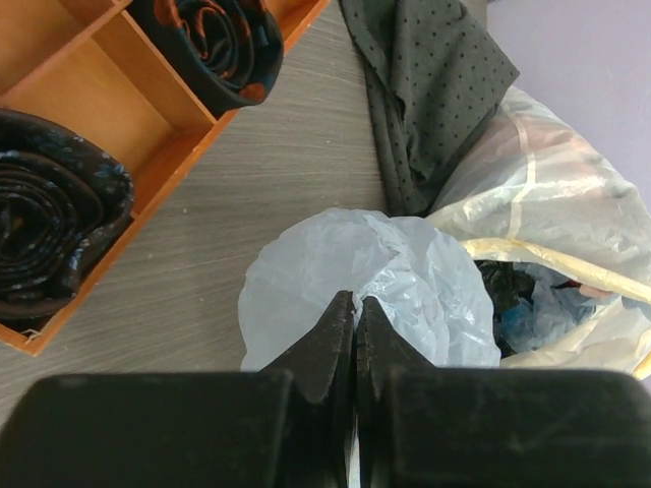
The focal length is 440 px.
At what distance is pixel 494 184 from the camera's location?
1.525 ft

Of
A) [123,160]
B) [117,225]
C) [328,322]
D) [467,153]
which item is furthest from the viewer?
[467,153]

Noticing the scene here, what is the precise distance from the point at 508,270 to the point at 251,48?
0.386 meters

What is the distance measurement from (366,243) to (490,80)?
43.4 centimetres

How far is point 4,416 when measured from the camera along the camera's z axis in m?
0.265

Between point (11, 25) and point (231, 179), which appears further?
point (231, 179)

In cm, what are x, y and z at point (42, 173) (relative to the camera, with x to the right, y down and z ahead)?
(-14.3, -3.6, 23.3)

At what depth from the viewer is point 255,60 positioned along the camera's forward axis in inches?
12.50

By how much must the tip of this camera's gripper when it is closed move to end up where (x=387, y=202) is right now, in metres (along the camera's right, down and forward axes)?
(0.066, -0.069, 0.385)

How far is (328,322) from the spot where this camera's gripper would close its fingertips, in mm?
39

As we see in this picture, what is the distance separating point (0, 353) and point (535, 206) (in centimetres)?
47.3

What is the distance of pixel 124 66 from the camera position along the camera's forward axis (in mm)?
296

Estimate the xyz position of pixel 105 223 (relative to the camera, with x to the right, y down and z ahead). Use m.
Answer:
(-0.115, -0.011, 0.240)

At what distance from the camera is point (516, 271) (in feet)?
2.045

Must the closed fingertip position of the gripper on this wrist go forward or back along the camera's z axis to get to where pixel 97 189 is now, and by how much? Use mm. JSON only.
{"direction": "forward", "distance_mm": 95}

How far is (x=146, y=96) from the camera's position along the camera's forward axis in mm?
311

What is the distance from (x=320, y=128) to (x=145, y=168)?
0.191m

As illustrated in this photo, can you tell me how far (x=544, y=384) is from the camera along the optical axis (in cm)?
3.2

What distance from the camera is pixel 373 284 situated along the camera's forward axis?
0.179 m

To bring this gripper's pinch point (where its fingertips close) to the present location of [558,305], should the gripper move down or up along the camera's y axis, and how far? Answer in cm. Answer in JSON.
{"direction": "down", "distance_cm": 7.1}

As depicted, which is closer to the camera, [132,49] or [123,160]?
[132,49]

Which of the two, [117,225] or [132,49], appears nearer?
[117,225]

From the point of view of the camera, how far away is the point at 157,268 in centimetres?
32.8

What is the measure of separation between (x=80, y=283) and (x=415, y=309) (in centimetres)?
18.1

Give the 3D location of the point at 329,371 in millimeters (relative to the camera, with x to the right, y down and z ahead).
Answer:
(1, 23, 79)

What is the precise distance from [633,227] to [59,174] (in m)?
0.515

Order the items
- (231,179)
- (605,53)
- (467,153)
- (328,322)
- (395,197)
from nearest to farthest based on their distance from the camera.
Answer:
(328,322)
(231,179)
(395,197)
(467,153)
(605,53)
